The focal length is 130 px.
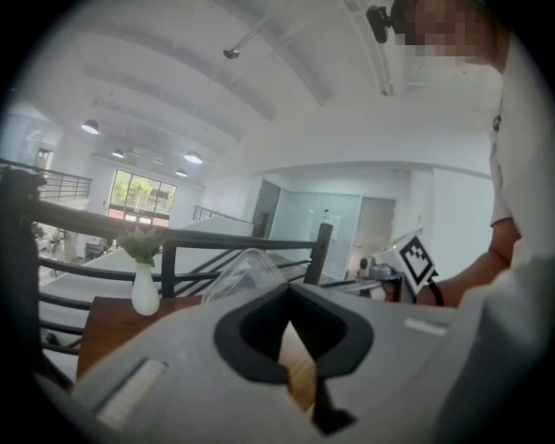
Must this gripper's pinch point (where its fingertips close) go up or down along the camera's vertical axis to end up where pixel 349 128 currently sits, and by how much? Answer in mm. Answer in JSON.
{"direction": "up", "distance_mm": 1527}

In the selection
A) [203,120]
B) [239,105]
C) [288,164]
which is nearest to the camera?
[288,164]

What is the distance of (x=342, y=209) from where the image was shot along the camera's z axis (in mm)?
3767

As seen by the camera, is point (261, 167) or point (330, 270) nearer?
point (261, 167)

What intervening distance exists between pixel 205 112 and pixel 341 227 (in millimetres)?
5438

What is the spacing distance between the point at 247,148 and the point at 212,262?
331.7cm

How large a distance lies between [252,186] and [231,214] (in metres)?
1.159

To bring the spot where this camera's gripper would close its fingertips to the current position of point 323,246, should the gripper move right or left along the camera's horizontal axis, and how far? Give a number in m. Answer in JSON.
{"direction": "right", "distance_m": 0.606}

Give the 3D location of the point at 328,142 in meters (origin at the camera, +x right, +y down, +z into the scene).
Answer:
(0.760, -1.302, 1.946)

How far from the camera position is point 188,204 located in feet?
19.583

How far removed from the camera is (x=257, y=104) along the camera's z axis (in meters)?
2.666

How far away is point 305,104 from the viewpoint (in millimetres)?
2401

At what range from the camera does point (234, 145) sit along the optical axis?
4396 mm

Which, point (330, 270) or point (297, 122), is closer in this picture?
point (297, 122)

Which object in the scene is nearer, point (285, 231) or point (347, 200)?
point (347, 200)

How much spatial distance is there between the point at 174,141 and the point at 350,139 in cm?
631.3

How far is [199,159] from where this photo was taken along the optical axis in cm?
321.9

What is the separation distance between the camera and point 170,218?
5.477m

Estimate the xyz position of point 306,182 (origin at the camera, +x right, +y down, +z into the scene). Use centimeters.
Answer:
(85.8, -136.5, 459.3)

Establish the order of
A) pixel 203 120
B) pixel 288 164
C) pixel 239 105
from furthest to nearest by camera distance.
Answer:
pixel 203 120 → pixel 239 105 → pixel 288 164

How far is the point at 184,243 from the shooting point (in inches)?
21.02

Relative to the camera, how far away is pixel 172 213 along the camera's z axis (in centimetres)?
548.7

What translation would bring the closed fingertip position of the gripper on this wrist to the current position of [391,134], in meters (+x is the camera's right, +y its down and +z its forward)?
(1.497, -1.239, 1.196)

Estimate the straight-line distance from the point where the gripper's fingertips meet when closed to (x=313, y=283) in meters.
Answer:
2.054

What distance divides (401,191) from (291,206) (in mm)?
3557

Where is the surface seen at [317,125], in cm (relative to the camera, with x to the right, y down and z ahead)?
(66.5, -180.8, 213.0)

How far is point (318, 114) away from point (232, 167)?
118.88 inches
